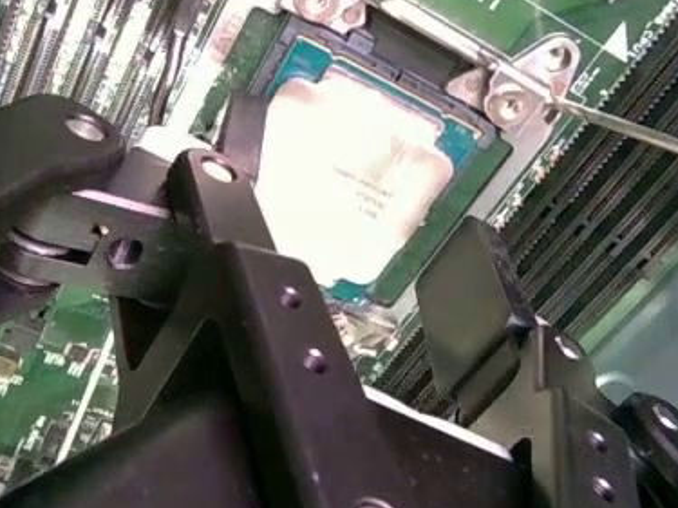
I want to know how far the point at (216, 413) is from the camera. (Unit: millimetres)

73 mm.

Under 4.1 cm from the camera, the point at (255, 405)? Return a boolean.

False

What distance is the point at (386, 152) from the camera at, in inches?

6.1 in.

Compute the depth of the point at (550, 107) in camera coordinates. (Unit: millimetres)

156 mm.

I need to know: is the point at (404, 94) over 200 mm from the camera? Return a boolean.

False

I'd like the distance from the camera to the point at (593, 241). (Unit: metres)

0.177 m.

